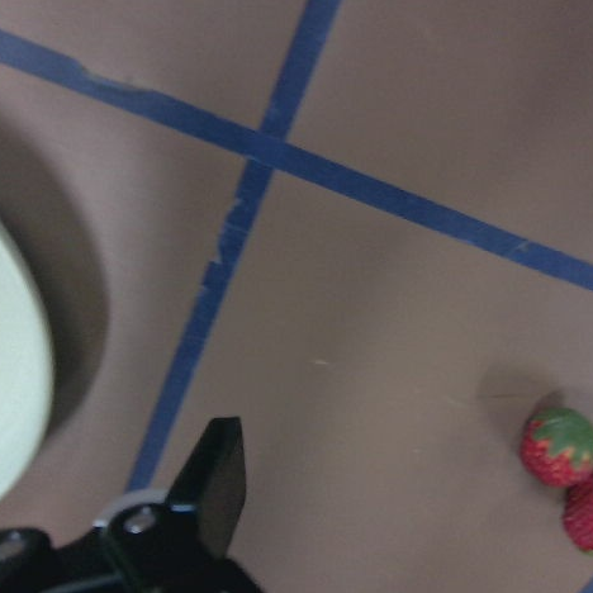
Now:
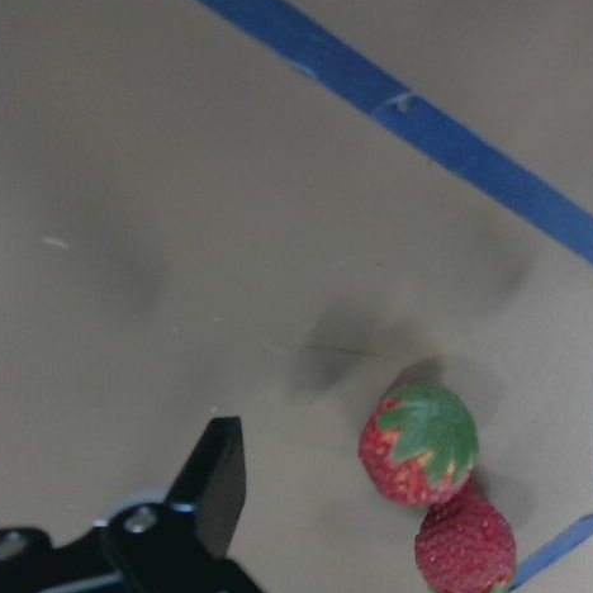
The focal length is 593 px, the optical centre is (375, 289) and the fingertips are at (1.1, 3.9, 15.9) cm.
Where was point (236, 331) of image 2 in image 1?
[430, 396]
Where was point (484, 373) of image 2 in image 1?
[591, 393]
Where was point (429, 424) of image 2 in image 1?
[567, 431]
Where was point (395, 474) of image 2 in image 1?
[551, 466]
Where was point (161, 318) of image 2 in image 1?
[384, 397]
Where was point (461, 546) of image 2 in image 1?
out of view
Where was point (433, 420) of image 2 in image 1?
[570, 428]
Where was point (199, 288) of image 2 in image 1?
[407, 374]
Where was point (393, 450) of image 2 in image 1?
[549, 451]
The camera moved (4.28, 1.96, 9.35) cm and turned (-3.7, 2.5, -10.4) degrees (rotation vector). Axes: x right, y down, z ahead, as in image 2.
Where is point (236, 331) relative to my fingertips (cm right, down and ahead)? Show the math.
In image 1: (430, 396)
Lens distortion: small
Without the rotation = (430, 396) rotated by (3.7, -2.5, 10.4) degrees = (387, 363)
Shift in x = 387 − 236 = 151 px
Pixels from centre = 387 − 375 = 12 px
Depth = (focal length × move right − pixels from centre × move ahead) ÷ shift = (593 × 4.28 − 12 × 9.35) ÷ 151 = (2538.04 − 112.2) ÷ 151 = 2425.84 ÷ 151 = 16.1 cm
Right of the camera = (x − centre x) × depth ÷ focal length = (236 − 375) × 16.1 ÷ 593 = -3.8 cm
Down from the camera = (y − centre y) × depth ÷ focal length = (331 − 289) × 16.1 ÷ 593 = 1.1 cm
From the fingertips = (right, down, depth) − fingertips = (-3.8, 1.1, 16.1) − (1.1, 3.9, 15.9) = (-4.9, -2.8, 0.2) cm
Between the fingers? no
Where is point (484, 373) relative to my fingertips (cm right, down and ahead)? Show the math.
In image 1: (591, 393)
Lens distortion: small
Without the rotation = (591, 393) rotated by (3.7, -2.5, 10.4) degrees = (542, 387)
Shift in x = 542 − 484 = 58 px
Pixels from centre = 542 − 375 = 167 px
Depth = (focal length × move right − pixels from centre × move ahead) ÷ shift = (593 × 4.28 − 167 × 9.35) ÷ 58 = (2538.04 − 1561.45) ÷ 58 = 976.59 ÷ 58 = 16.8 cm
Right of the camera = (x − centre x) × depth ÷ focal length = (484 − 375) × 16.8 ÷ 593 = 3.1 cm
Down from the camera = (y − centre y) × depth ÷ focal length = (373 − 289) × 16.8 ÷ 593 = 2.4 cm
From the fingertips = (right, down, depth) − fingertips = (3.1, 2.4, 16.8) − (1.1, 3.9, 15.9) = (2.0, -1.5, 0.9) cm
Between the fingers? maybe
